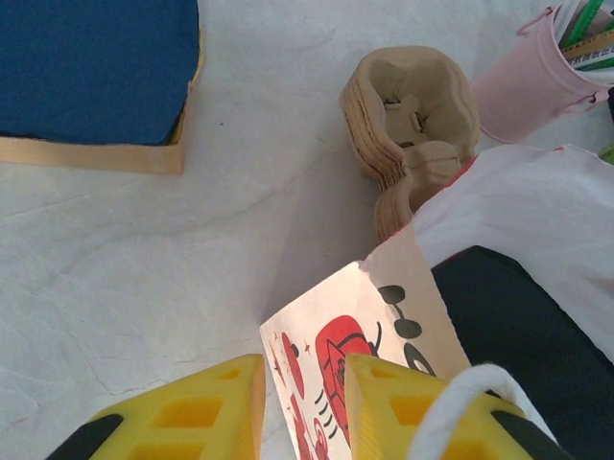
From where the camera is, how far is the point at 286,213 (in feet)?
1.15

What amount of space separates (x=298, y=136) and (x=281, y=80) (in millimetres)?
63

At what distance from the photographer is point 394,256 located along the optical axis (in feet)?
0.39

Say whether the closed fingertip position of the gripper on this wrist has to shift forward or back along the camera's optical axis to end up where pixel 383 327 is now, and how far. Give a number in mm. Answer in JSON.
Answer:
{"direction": "forward", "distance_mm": 35}

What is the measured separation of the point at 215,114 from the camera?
14.02 inches

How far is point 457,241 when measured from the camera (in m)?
0.17

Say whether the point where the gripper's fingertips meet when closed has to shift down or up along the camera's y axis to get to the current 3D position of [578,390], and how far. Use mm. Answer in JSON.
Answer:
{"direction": "down", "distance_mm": 37}

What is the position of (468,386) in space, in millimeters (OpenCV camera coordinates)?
(30, 28, 67)

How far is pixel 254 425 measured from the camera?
0.255 ft

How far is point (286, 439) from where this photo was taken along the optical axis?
305 millimetres

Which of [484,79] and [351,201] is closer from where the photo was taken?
[351,201]

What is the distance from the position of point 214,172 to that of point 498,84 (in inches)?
12.22

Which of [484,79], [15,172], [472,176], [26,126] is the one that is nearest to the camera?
[472,176]

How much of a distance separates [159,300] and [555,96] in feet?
1.33

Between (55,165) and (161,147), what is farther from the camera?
(55,165)

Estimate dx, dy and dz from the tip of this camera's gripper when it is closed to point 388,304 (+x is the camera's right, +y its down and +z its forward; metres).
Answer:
(0.028, -0.011, 0.031)

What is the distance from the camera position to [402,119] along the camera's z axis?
353 millimetres

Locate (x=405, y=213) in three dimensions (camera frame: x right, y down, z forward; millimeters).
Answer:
(78, -14, 283)

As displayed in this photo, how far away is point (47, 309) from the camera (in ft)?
0.93

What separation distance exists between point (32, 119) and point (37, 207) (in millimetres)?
68

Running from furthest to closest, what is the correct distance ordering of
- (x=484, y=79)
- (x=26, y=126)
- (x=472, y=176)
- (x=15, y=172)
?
(x=484, y=79) > (x=15, y=172) > (x=26, y=126) > (x=472, y=176)

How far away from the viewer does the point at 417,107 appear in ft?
1.18

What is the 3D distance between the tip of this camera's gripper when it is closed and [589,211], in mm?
112

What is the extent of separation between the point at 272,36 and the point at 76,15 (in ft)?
0.59

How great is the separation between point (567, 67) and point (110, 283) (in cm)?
43.0

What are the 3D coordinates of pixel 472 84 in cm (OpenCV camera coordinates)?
(20.2, -17.3, 44.2)

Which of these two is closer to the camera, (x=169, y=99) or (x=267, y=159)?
(x=169, y=99)
